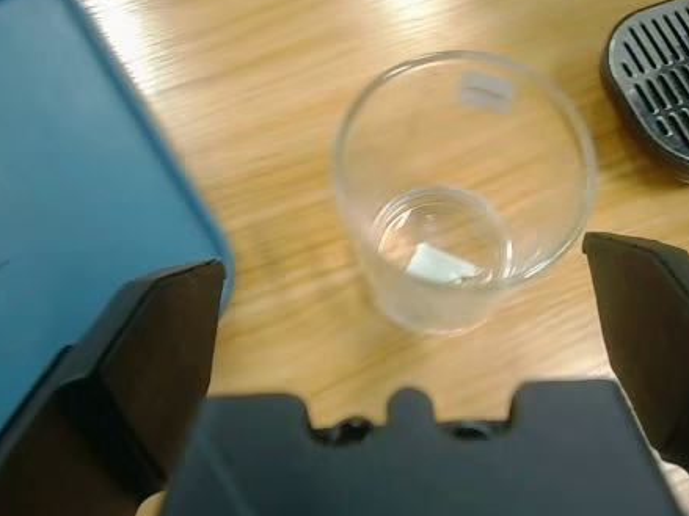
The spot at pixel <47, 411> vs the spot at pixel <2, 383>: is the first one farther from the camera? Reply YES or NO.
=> NO
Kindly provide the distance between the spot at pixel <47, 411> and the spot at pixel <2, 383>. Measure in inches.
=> Around 6.5 inches, point to point.
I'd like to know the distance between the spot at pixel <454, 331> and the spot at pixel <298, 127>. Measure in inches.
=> They're about 4.8 inches apart.
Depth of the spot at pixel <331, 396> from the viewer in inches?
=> The spot at pixel <331, 396> sits about 7.3 inches away.
